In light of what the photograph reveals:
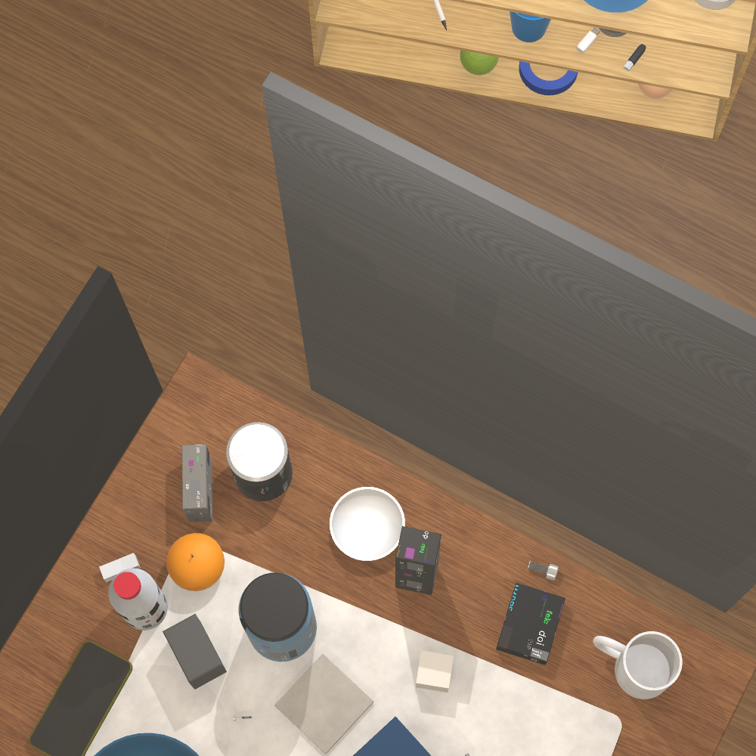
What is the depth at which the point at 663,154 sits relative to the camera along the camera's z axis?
3.287 metres

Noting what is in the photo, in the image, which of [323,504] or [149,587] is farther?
[323,504]

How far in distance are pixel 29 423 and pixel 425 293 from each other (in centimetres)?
57.2

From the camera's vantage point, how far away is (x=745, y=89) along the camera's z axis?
10.914 ft

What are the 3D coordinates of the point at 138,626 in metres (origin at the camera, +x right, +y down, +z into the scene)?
(-0.289, 0.300, 2.095)

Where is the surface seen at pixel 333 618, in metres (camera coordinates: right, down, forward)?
(-0.054, 0.294, 2.126)

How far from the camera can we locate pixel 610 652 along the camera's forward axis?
208.8 centimetres

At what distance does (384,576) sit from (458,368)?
52.0 cm

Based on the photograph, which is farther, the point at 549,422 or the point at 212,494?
the point at 549,422

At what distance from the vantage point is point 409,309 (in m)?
2.455

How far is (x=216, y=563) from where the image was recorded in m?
2.094

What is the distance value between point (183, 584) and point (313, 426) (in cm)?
26.5

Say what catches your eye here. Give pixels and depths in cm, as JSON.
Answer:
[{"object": "block", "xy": [119, 566], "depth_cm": 213.1}, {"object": "box", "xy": [531, 624], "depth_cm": 209.6}]

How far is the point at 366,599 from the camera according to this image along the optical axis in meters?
2.135

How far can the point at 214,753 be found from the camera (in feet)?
6.819

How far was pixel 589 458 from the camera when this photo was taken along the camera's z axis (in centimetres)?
263.7

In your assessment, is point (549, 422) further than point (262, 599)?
Yes

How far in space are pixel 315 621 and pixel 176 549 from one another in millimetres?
189
